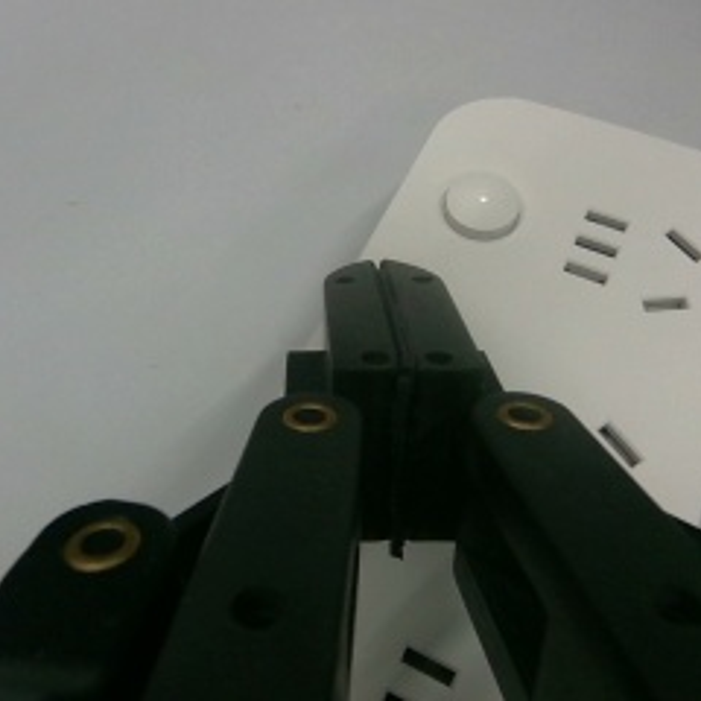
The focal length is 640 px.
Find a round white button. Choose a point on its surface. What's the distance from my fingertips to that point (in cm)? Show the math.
Where the fingertips would meet: pixel (389, 362), depth ≈ 11.2 cm
Round white button: pixel (480, 197), depth ≈ 12.4 cm
Ahead = object depth − fingertip depth = 12.4 − 11.2 = 1.2 cm
Right of the fingertips ≈ 1.9 cm
Down from the fingertips ≈ -3.2 cm
Total distance = √(ahead² + right² + down²) = √(1.2² + 1.9² + (-3.2)²) = 3.9 cm
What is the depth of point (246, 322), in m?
0.151
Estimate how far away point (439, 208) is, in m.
0.126
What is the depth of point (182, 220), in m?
0.167
